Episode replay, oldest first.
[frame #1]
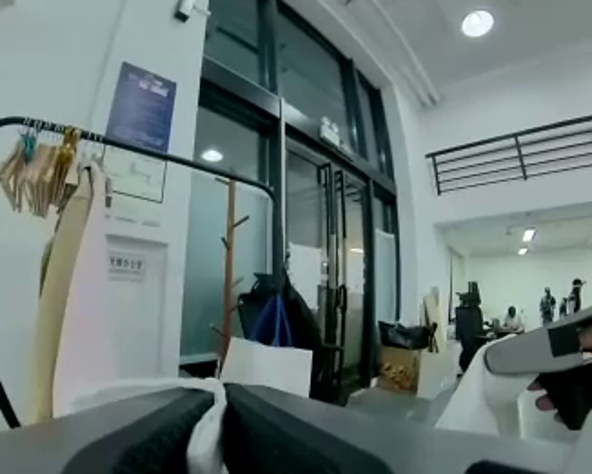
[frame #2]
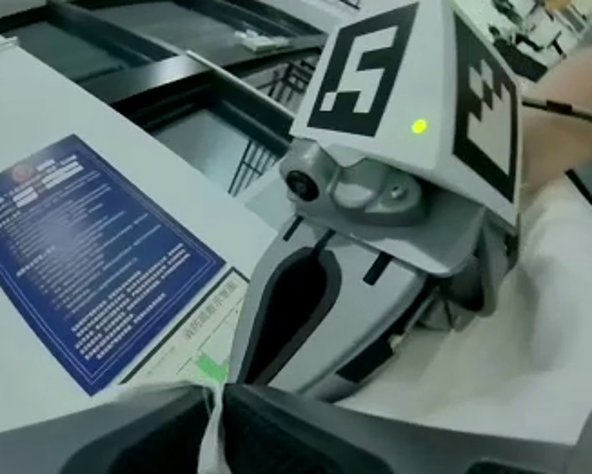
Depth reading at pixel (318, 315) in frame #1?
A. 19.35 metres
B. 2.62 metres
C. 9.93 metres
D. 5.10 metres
B. 2.62 metres
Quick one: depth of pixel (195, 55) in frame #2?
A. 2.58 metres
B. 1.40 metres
B. 1.40 metres
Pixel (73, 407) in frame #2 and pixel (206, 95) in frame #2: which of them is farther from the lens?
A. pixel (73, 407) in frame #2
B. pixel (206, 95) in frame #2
B. pixel (206, 95) in frame #2
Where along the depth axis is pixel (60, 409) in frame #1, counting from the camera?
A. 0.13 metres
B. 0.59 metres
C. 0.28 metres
C. 0.28 metres
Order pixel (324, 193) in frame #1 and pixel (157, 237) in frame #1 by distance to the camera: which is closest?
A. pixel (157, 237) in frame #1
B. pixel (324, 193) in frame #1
A. pixel (157, 237) in frame #1
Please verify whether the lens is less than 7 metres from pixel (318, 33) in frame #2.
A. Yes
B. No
A. Yes
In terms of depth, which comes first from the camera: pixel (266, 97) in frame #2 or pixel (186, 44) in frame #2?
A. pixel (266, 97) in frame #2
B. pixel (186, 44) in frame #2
A. pixel (266, 97) in frame #2
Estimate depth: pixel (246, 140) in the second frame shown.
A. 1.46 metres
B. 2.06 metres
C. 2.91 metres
A. 1.46 metres
